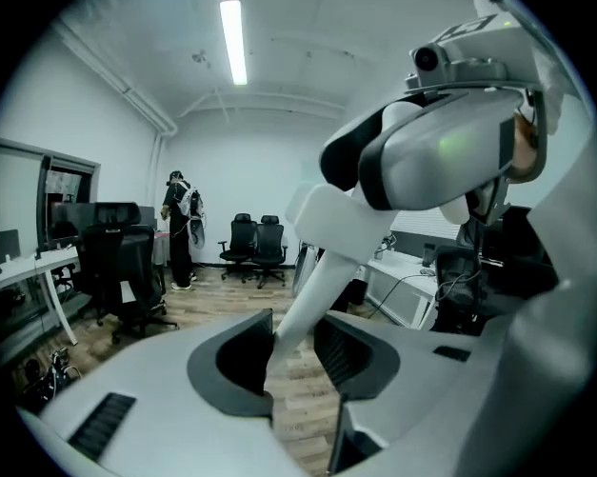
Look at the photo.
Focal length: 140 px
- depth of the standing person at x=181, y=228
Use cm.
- 167.4 centimeters, roughly.
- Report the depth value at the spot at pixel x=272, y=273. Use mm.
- 2468 millimeters.
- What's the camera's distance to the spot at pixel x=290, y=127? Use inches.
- 103.5 inches from the camera.
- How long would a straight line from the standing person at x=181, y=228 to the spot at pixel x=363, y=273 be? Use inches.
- ~110.1 inches
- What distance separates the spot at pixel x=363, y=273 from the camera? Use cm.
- 215.3 centimeters.
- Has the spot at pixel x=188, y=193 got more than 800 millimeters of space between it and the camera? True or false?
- True
